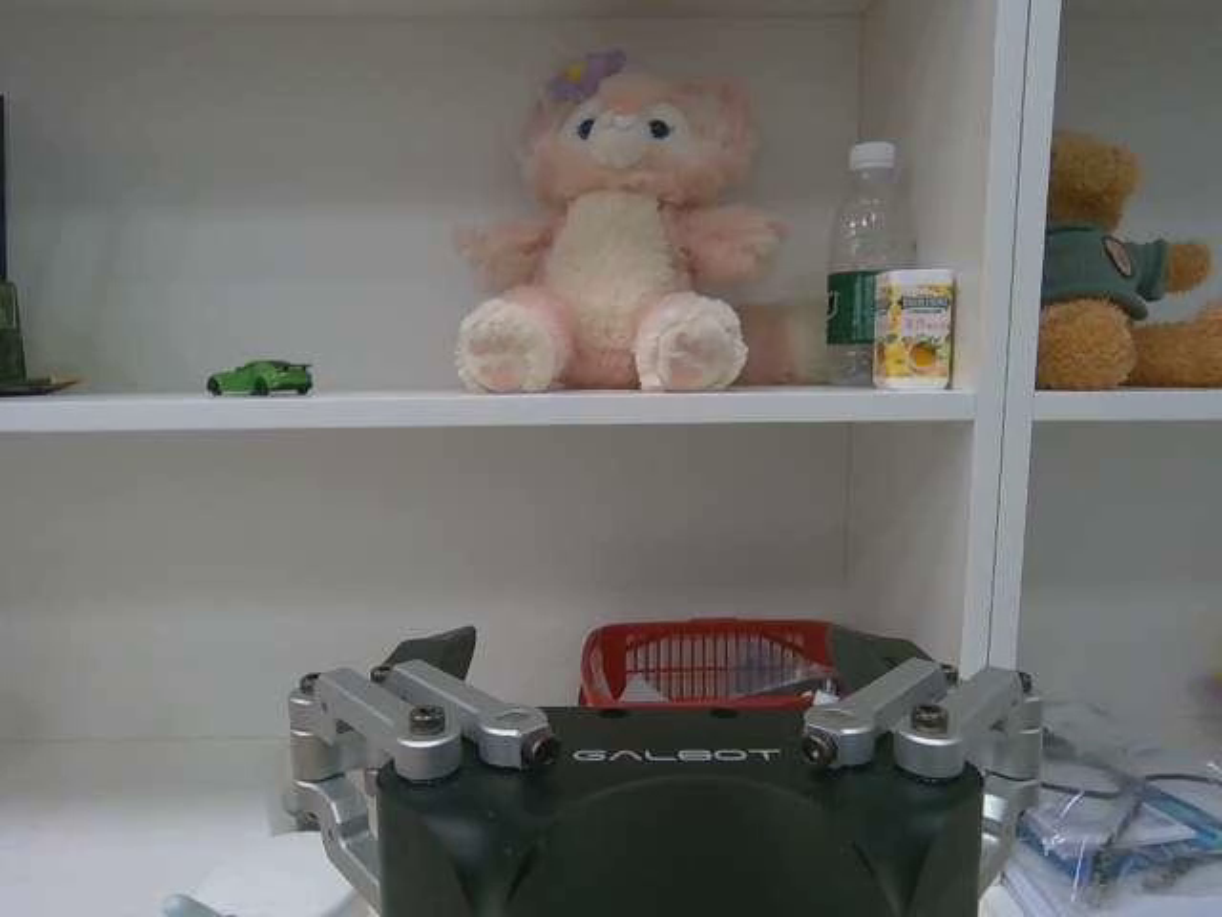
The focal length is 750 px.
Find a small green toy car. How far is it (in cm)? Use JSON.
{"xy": [264, 377], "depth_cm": 51.5}
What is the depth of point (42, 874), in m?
0.55
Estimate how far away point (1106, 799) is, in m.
0.53
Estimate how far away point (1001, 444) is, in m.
0.48
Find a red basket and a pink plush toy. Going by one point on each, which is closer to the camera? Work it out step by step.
Red basket: pixel (701, 663), depth ~ 72.9 cm
Pink plush toy: pixel (596, 306), depth ~ 54.8 cm
Compare the depths: 54.8 < 72.9
Closer to the camera: pink plush toy
